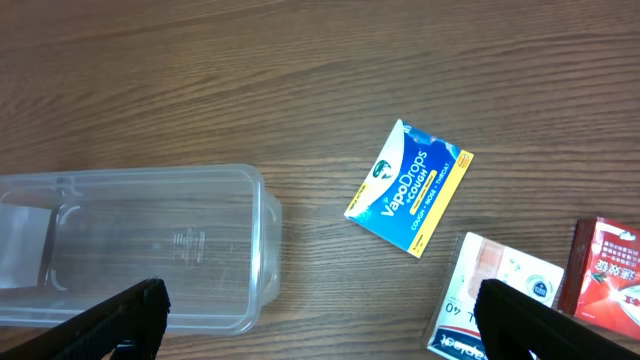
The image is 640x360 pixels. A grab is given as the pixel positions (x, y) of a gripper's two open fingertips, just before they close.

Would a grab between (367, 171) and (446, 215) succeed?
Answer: Yes

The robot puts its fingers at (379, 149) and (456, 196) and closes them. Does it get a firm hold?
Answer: Yes

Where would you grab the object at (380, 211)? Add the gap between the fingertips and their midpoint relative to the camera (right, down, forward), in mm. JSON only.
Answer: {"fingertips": [[368, 169], [448, 211]], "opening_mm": 90, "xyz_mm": [92, 12, 332]}

